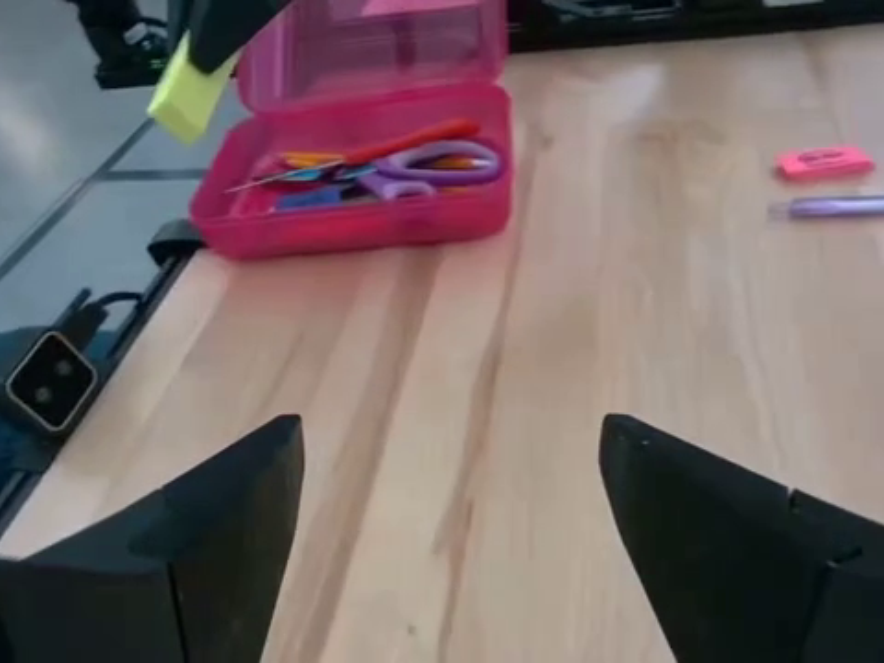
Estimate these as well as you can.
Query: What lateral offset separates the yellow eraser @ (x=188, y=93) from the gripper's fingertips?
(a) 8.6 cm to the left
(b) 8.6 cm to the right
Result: a
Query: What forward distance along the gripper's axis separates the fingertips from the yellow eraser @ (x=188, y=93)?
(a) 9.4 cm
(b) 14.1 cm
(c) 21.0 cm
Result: b
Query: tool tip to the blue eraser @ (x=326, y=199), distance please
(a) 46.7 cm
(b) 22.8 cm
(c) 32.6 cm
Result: c
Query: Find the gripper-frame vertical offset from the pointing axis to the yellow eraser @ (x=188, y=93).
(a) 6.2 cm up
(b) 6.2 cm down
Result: a
